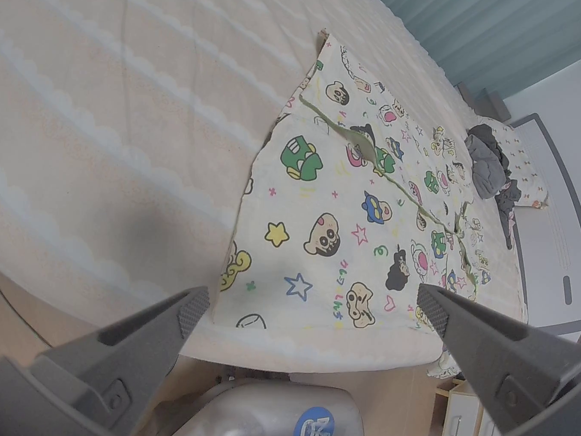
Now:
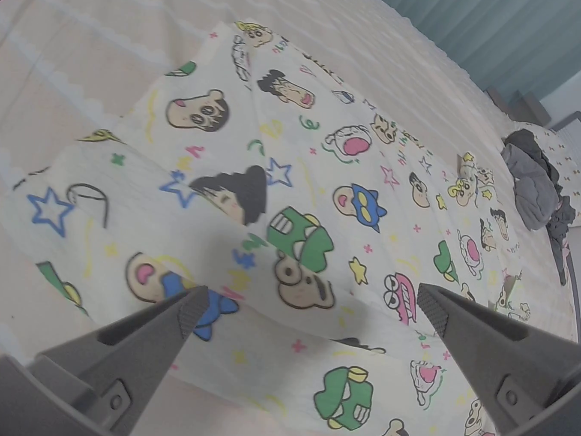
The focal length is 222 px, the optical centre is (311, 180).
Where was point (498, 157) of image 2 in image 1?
[462, 144]
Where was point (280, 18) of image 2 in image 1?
[333, 30]
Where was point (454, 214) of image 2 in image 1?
[434, 175]
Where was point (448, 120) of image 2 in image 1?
[430, 114]
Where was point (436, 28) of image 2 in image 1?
[421, 28]
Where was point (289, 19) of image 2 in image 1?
[338, 31]
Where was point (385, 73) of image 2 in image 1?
[394, 78]
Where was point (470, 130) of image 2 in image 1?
[444, 122]
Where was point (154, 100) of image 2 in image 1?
[309, 93]
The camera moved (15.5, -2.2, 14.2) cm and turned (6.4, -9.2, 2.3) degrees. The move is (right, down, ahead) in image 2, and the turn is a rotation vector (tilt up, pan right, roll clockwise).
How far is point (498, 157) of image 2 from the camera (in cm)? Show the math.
Same point in image 1: (462, 144)
Lens distortion: too large to triangulate
Depth by eye ≈ 50.6 cm
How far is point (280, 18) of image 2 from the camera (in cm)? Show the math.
Same point in image 1: (333, 30)
Lens distortion: too large to triangulate
Depth by eye ≈ 30.2 cm
